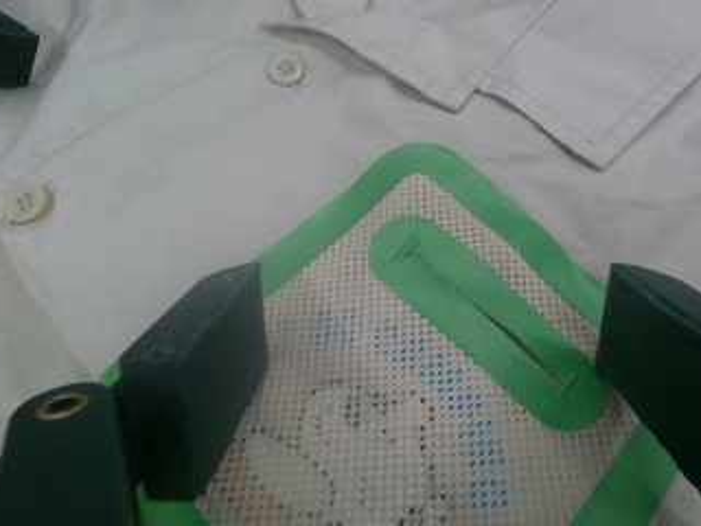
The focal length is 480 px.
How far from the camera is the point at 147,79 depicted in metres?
0.140

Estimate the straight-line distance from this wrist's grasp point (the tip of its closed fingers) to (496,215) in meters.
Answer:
0.024

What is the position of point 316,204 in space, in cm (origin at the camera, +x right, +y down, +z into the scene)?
(-0.8, -1.4, 12.0)

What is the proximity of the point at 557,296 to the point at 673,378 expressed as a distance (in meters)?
0.040

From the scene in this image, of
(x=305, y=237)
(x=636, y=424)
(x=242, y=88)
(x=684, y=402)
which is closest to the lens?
(x=684, y=402)

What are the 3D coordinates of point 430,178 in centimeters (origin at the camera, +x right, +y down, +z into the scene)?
(2.0, -2.1, 11.8)

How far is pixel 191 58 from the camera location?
0.469 feet

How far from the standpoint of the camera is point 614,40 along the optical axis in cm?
13.4

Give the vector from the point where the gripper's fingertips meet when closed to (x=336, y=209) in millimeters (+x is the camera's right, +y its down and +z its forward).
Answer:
(-22, -20, 8)

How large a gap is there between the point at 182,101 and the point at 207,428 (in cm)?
9.7

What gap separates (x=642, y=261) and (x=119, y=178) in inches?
5.06

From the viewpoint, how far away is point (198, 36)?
0.149 m

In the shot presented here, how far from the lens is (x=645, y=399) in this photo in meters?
0.070

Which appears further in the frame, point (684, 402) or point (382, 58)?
point (382, 58)

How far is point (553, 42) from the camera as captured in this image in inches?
5.36

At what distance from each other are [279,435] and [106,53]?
0.408ft

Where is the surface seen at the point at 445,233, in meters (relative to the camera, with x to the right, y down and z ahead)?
(0.023, -0.007, 0.111)

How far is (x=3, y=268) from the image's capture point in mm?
114

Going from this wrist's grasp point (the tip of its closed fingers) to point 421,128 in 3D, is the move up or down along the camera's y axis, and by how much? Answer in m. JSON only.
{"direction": "up", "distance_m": 0.043}

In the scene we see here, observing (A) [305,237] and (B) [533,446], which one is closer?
(B) [533,446]

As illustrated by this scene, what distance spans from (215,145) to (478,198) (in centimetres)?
7.0

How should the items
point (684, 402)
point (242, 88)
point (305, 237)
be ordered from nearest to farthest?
point (684, 402) → point (305, 237) → point (242, 88)

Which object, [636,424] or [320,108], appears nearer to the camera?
[636,424]

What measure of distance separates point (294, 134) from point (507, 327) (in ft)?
0.247

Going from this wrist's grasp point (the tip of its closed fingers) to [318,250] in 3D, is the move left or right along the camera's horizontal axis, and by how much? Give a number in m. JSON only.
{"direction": "left", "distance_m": 0.026}

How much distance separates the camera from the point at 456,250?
0.356 feet

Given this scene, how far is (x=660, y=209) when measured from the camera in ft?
0.360
